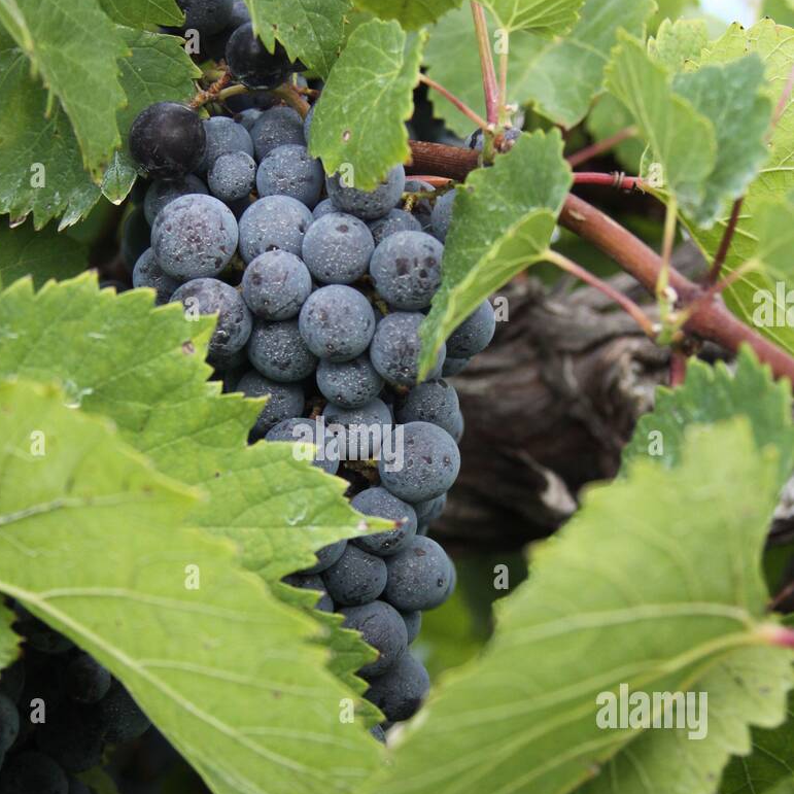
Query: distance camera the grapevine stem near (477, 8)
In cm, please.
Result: 35.5 centimetres
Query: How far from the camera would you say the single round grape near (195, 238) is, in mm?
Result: 353 millimetres
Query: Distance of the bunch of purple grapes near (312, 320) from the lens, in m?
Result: 0.347 metres
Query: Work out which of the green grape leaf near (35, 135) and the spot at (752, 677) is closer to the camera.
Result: The spot at (752, 677)
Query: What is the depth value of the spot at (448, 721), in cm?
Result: 27.6 centimetres
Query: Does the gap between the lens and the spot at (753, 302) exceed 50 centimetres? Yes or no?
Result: No
